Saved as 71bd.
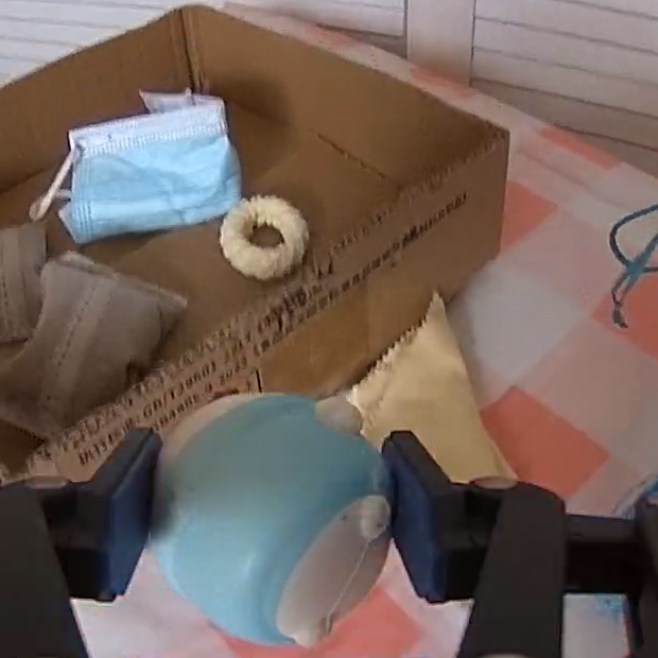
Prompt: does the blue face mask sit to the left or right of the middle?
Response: left

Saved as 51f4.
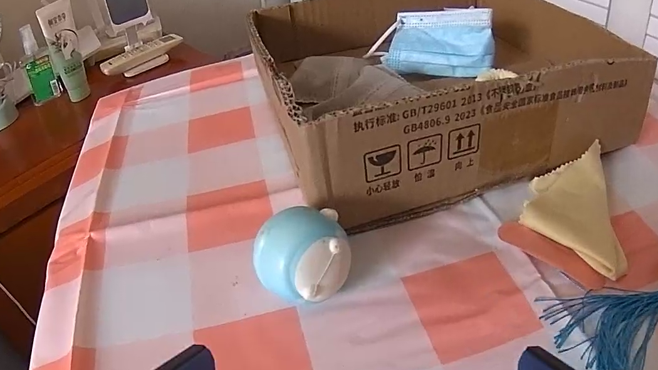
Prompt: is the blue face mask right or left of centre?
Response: right

